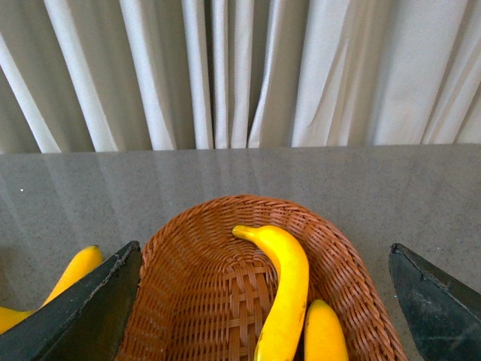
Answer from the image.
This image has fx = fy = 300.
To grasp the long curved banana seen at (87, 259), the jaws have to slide left.
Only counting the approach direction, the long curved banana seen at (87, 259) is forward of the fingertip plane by 188 mm.
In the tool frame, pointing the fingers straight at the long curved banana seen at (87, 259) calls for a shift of 193 mm left and 187 mm down.
